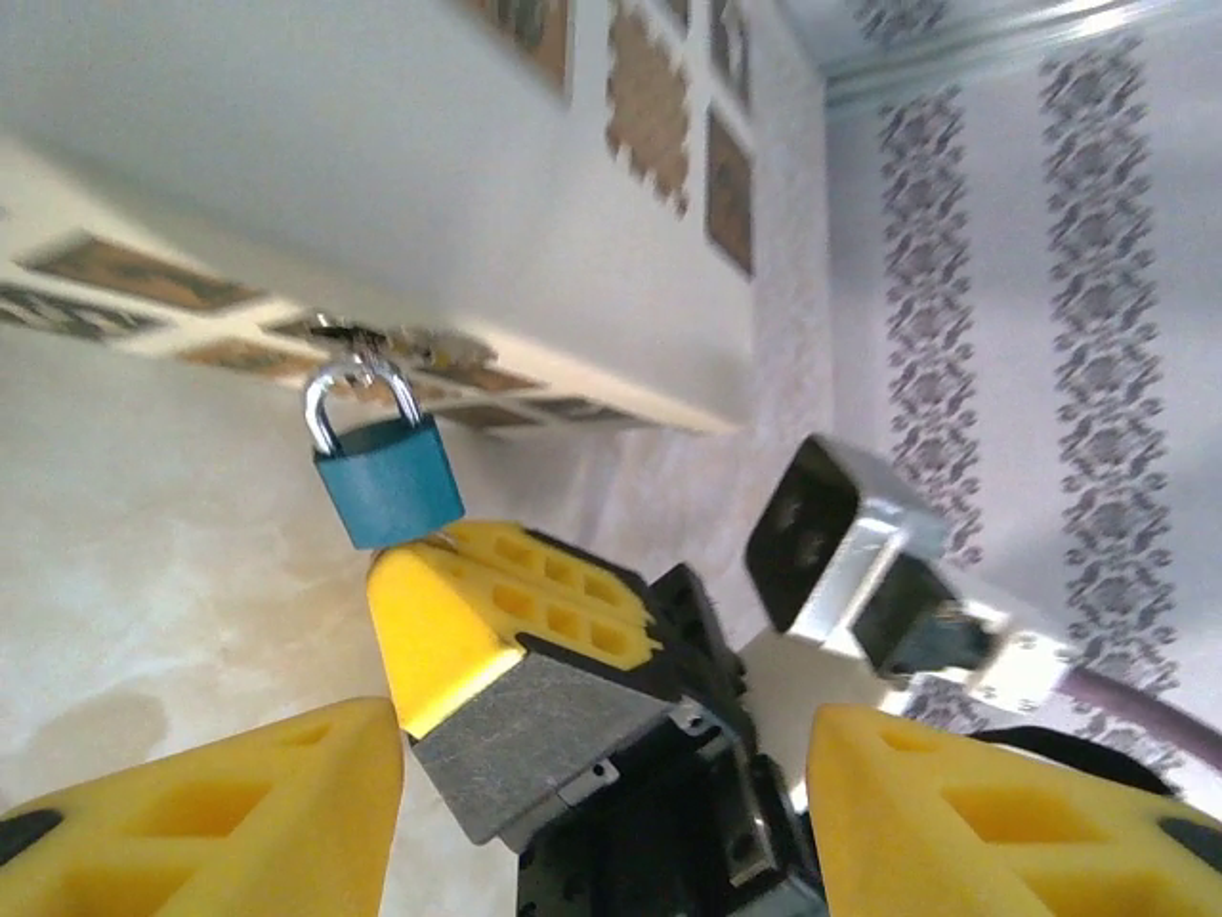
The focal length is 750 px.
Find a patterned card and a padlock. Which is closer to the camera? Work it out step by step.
Patterned card: pixel (27, 306), depth ≈ 12.5 cm
Padlock: pixel (388, 476), depth ≈ 14.9 cm
Compare the depths: 12.5 < 14.9
Closer to the camera: patterned card
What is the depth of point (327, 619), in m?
0.194
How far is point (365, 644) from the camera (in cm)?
20.4
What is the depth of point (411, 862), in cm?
21.4
